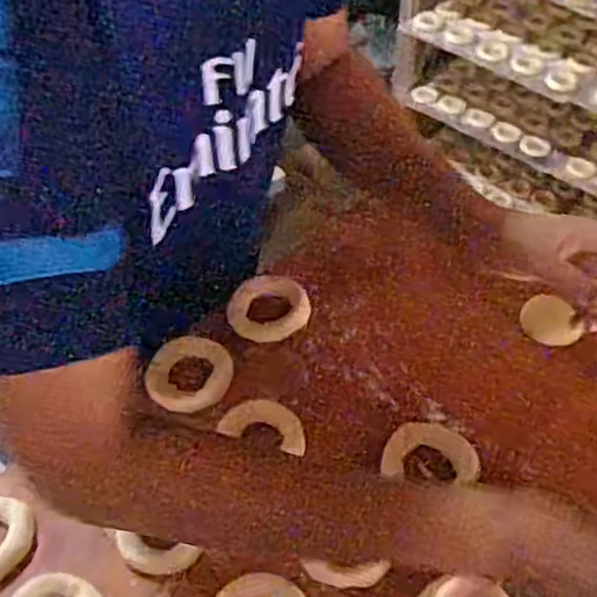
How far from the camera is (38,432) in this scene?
2.055 feet

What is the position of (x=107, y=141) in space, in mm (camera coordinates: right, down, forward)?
(-123, -101, 516)

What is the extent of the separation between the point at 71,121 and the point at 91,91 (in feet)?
0.081

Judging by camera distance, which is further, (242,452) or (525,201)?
(525,201)

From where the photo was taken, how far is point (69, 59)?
474 mm

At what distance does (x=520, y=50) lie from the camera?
167.2 centimetres

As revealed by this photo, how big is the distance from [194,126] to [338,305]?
0.238 m

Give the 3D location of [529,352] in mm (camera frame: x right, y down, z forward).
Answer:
(217, 50, 707)

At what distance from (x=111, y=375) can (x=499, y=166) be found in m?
1.619

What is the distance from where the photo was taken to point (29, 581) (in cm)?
57.4

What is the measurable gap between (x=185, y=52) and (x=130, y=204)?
113mm

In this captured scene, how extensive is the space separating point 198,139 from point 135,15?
0.114 meters

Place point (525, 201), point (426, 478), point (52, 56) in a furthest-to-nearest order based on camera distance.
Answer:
point (525, 201) > point (426, 478) > point (52, 56)

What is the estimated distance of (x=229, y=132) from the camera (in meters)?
0.625

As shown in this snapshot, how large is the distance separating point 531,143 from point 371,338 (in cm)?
118.7

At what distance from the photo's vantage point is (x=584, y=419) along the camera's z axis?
654 mm

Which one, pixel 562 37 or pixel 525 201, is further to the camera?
pixel 525 201

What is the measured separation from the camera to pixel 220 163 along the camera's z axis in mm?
633

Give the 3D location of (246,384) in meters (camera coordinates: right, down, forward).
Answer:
(-0.047, 0.079, 0.694)

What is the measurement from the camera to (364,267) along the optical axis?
76.3 cm

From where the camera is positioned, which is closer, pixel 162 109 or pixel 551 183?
pixel 162 109

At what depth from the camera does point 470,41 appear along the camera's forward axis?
170.3 centimetres

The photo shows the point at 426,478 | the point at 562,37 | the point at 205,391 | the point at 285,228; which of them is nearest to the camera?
the point at 426,478
